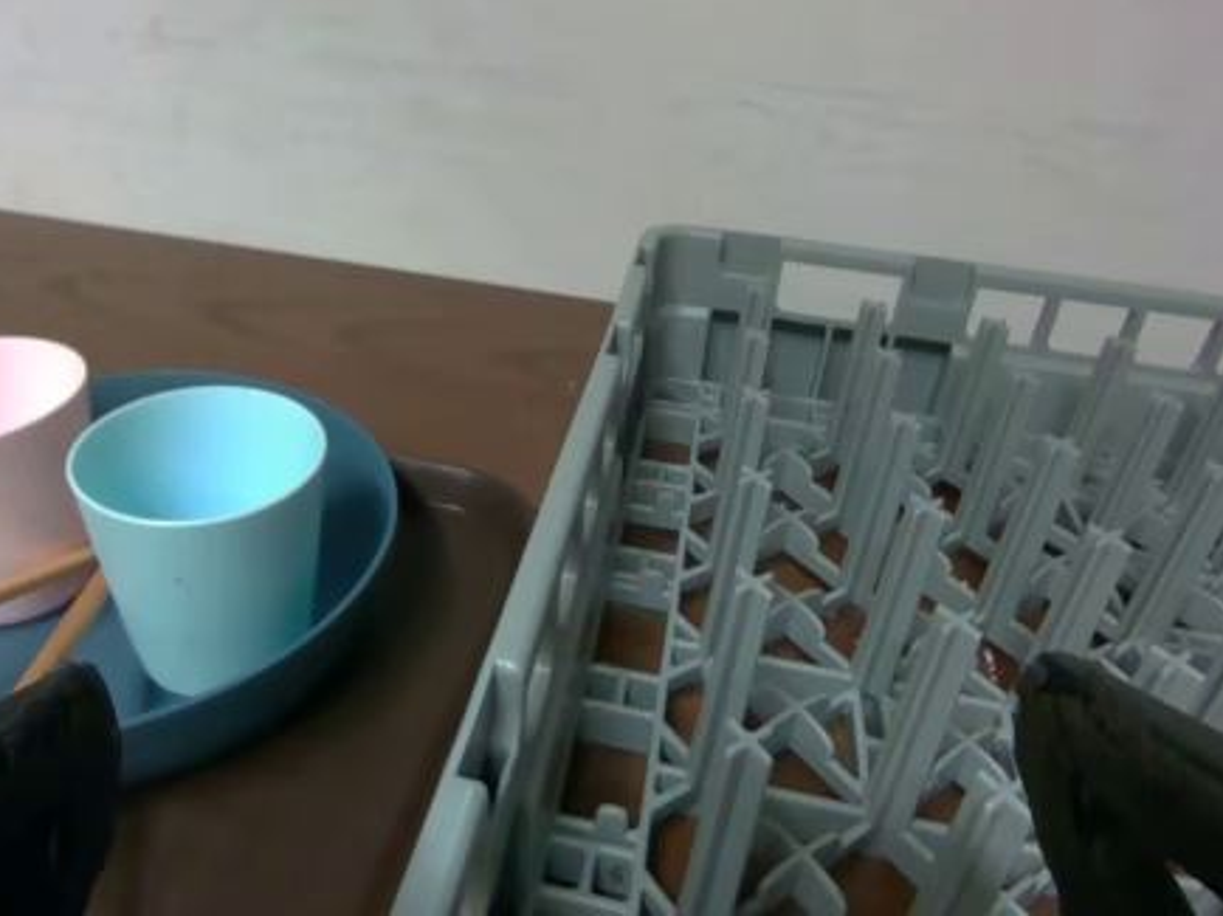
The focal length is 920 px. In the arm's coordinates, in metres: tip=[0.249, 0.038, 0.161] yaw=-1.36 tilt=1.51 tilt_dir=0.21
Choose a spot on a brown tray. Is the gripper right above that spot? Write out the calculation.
Brown tray: pixel (277, 830)
Where the gripper would land: below the picture
Gap right in the picture ≈ -0.072 m
Gap up in the picture ≈ 0.111 m
Picture right, in the arm's axes = (cos(yaw), sin(yaw)) = (cos(-1.36), sin(-1.36)) = (0.209, -0.978)
Picture up, in the arm's axes = (-sin(yaw), cos(yaw)) = (0.978, 0.209)
Move = gap right × picture right + gap up × picture up = -0.072 × (0.209, -0.978) + 0.111 × (0.978, 0.209) = (0.094, 0.094) m
New position = tip + move = (0.249, 0.038) + (0.094, 0.094) = (0.343, 0.132) m
Length of the move = √(0.094² + 0.094²) = 0.133 m
Lined up (within 0.02 m)? 0.133 ≥ 0.02, so no
